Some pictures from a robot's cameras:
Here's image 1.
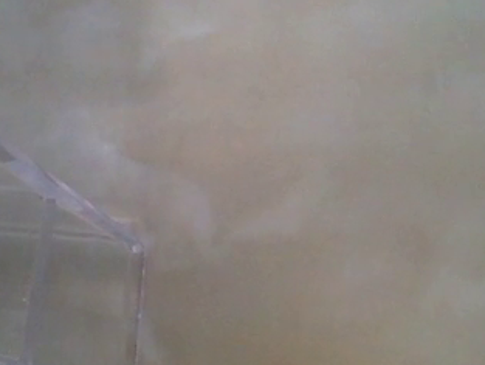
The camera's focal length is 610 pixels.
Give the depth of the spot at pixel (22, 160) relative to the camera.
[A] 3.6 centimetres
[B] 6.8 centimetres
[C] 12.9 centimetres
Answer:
C
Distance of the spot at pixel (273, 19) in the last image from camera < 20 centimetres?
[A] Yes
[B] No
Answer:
A
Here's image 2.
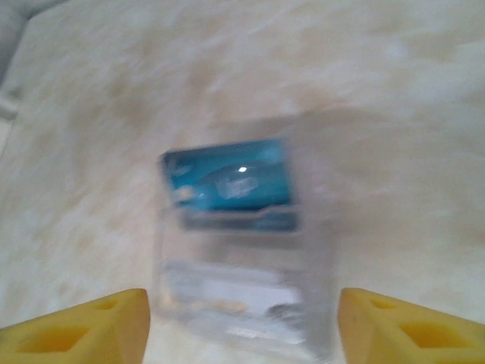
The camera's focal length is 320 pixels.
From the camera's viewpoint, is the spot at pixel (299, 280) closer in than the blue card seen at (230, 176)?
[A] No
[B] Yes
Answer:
B
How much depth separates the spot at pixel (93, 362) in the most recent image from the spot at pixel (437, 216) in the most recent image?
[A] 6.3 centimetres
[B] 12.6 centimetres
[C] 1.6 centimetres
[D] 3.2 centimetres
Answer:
B
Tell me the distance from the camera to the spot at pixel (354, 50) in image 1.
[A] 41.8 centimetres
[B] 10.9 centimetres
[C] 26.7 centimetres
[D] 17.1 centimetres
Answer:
B
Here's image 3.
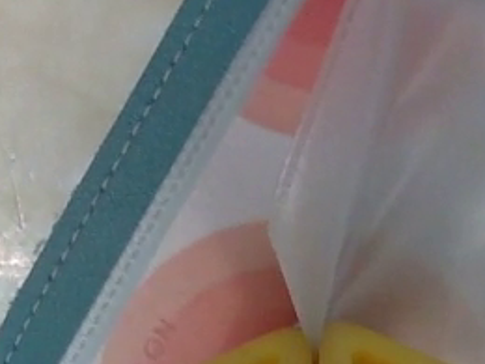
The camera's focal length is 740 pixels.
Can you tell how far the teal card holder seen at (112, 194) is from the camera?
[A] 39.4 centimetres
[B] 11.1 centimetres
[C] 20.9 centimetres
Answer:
B
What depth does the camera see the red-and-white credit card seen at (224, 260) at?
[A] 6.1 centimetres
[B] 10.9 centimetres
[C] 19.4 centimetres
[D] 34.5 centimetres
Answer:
B
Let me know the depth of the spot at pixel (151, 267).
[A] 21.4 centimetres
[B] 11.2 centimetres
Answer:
B
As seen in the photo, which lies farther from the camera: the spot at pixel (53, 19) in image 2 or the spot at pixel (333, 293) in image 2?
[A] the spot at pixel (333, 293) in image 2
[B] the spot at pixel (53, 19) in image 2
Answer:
B
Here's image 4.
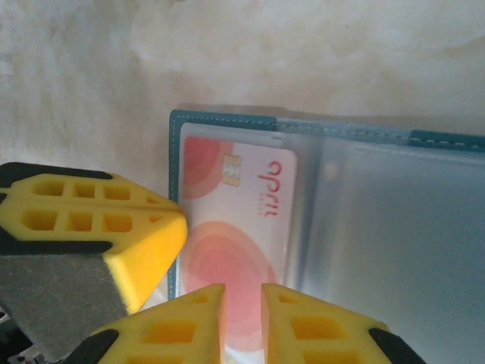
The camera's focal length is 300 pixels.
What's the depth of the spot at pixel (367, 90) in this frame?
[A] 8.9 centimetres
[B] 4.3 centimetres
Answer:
A
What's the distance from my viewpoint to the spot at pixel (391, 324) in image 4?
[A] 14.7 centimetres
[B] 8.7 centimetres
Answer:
B
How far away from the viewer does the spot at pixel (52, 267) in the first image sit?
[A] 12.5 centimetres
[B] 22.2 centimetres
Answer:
A
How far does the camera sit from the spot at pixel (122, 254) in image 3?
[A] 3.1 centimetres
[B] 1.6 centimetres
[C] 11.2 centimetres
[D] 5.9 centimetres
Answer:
C
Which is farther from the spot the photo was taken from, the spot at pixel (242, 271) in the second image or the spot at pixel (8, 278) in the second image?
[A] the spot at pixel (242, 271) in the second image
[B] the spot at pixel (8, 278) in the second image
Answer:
B
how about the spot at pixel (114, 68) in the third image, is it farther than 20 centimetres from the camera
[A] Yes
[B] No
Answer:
B
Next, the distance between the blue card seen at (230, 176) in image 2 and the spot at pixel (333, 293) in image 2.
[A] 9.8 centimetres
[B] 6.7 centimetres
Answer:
A
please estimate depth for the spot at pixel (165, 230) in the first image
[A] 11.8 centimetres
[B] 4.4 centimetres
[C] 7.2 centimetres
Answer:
A
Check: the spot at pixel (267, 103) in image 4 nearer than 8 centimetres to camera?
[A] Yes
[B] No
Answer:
B
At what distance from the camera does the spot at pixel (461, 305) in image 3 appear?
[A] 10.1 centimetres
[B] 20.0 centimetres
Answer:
A
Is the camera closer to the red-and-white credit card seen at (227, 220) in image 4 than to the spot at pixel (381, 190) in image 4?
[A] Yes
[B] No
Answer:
B
